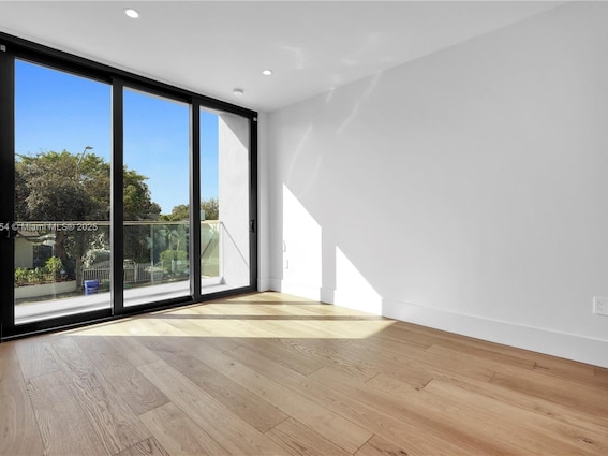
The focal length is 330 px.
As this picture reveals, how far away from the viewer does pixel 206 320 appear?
10.5ft

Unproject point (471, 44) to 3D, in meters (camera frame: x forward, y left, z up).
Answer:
(2.70, -1.35, 1.48)

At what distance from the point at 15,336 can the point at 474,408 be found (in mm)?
3288

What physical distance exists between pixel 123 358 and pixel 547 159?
10.7ft

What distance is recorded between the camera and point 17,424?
5.12ft

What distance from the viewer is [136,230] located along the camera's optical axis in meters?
3.42

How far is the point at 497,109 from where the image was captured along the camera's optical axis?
8.48 feet

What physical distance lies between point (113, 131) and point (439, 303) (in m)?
3.38

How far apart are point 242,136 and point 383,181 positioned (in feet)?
6.98

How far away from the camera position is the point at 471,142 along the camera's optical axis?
8.91ft

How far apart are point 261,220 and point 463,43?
9.55 ft

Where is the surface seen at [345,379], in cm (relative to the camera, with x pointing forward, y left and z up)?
(201, -25, -91)

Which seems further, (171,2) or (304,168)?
(304,168)

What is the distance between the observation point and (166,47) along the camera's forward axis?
9.20 ft

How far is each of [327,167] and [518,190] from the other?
1.89 metres

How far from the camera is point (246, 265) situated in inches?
177

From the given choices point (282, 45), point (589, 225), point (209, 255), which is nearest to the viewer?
point (589, 225)

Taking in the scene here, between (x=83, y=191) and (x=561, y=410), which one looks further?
(x=83, y=191)

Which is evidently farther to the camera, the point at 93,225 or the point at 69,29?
the point at 93,225

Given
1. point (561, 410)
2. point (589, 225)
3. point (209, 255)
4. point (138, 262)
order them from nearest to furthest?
point (561, 410) < point (589, 225) < point (138, 262) < point (209, 255)

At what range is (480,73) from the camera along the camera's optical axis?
266 centimetres

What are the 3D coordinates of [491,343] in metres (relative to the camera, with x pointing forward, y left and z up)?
(2.58, -1.45, -0.89)

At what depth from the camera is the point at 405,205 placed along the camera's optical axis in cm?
311
